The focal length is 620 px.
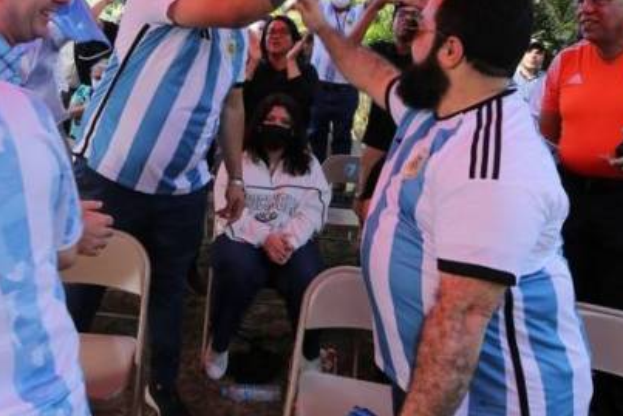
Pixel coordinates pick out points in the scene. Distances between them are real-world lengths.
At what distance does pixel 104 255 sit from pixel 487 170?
1.61 meters

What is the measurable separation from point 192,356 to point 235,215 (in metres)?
0.99

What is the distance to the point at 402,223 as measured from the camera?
1588 millimetres

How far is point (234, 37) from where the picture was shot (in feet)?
8.28

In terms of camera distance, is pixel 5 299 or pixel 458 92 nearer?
pixel 5 299

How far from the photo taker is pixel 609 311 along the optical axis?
2.33 m

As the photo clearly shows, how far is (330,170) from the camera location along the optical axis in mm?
4723

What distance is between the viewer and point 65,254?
124 cm

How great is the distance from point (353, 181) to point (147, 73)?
9.48 ft

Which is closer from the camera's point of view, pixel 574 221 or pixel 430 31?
pixel 430 31

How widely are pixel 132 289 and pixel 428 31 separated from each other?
1502mm

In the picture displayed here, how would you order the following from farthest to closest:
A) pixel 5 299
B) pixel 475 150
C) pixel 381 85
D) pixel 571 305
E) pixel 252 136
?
pixel 252 136 > pixel 381 85 > pixel 571 305 > pixel 475 150 > pixel 5 299

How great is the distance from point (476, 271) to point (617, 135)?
1.92 m

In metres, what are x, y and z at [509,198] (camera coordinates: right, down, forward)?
(0.40, -0.03, 1.34)

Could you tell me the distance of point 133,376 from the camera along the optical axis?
2.30 meters

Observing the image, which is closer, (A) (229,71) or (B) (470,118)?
(B) (470,118)

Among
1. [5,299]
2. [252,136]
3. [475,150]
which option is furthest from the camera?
[252,136]

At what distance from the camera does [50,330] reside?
995 millimetres

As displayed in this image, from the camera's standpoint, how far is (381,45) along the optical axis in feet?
16.9

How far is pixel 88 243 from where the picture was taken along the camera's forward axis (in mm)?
1303

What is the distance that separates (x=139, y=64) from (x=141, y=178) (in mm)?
457

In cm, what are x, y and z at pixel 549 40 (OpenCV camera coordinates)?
(287, -206, 779)

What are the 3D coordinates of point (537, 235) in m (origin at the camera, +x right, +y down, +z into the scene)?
(0.47, 0.05, 1.38)
